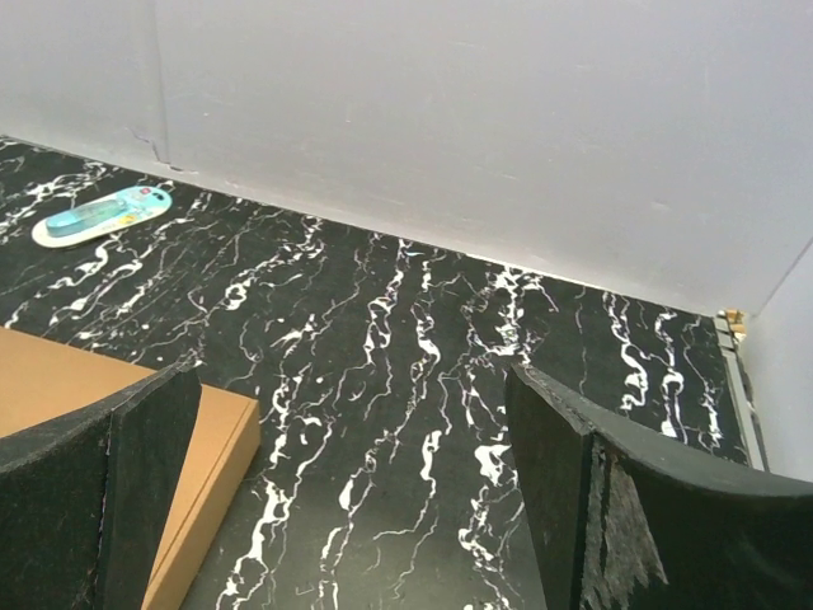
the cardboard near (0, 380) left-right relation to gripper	Left.
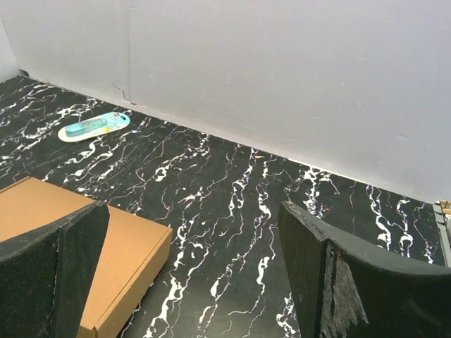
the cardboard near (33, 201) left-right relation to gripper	Left.
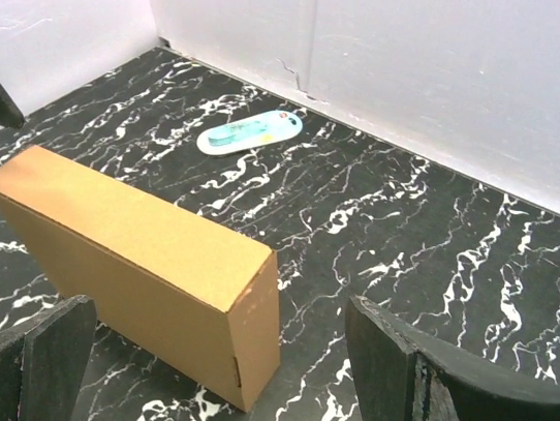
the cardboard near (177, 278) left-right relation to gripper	Left.
